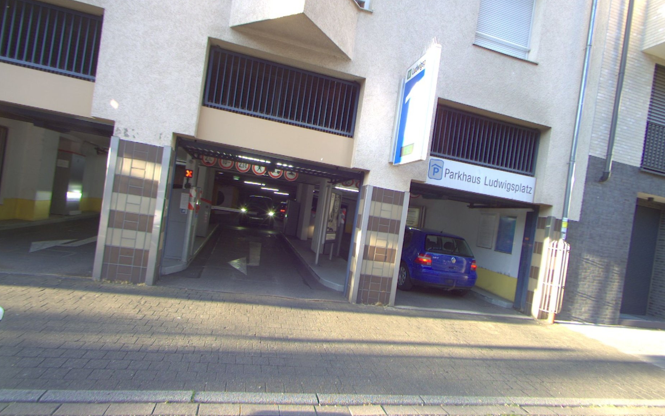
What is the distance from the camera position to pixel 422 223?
1242 centimetres

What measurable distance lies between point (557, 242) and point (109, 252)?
805 centimetres

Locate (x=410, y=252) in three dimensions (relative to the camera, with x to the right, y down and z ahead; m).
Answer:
(1.76, 0.96, 7.95)

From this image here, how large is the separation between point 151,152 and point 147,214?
35.1 inches

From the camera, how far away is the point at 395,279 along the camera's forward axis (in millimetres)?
6288

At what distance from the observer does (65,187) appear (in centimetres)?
1091

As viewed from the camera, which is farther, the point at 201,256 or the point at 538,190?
the point at 201,256

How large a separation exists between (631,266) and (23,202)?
49.8 feet

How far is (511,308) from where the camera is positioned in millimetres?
7758

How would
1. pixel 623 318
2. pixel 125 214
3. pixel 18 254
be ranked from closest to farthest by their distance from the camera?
1. pixel 125 214
2. pixel 18 254
3. pixel 623 318

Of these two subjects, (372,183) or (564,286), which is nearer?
(372,183)

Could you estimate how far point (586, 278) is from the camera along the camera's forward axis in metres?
7.37

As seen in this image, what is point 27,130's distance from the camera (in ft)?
29.4

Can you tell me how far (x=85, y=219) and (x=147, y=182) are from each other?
8327 millimetres

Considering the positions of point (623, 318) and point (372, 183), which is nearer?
point (372, 183)

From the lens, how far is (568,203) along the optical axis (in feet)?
22.9

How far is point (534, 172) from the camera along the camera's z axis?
7.95 meters

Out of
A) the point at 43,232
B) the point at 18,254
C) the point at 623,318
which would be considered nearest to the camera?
the point at 18,254

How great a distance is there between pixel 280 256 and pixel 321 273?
258 cm

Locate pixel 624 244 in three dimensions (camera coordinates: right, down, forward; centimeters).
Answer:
(635, 76, 761)

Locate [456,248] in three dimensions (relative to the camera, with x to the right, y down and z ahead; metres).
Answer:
(2.80, 0.88, 7.90)

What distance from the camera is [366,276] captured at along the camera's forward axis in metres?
6.15

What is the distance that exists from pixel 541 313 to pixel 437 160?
3.72 metres
